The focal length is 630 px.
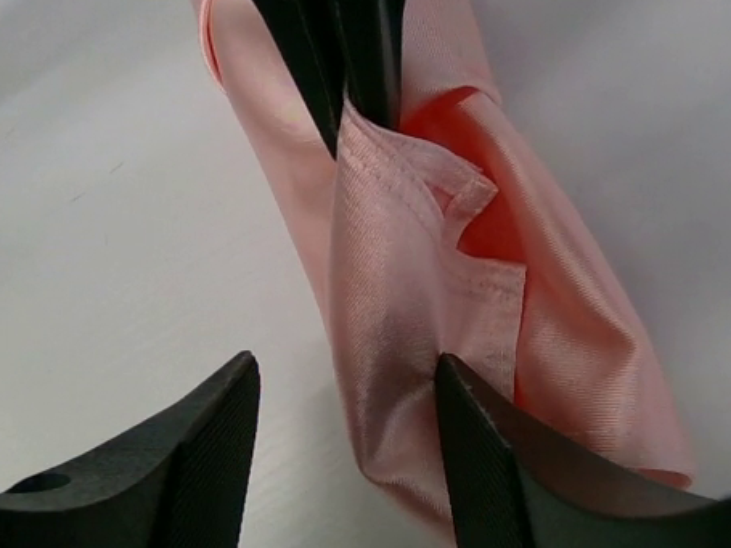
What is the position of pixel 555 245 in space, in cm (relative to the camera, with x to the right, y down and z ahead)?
(4.3, -0.7, 14.5)

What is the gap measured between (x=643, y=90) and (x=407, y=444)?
0.127 m

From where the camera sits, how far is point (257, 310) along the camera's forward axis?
0.199 metres

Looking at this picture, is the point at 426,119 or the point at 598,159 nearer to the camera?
the point at 426,119

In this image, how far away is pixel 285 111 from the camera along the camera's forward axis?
0.181 m

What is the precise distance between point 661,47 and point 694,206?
56 millimetres

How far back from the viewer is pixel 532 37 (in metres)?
0.210

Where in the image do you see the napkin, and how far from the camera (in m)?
(561, 330), 0.145 m

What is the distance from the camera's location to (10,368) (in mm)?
222

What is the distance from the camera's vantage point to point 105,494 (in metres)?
0.069

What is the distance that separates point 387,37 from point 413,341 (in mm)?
61

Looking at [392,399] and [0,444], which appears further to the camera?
[0,444]

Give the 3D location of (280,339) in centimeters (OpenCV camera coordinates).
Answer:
(-2.6, 2.0, 19.1)

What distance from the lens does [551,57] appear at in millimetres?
204

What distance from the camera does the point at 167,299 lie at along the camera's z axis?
0.698 ft

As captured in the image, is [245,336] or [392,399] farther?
[245,336]

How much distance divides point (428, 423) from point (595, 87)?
11.8cm

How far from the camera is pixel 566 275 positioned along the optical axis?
14.4cm
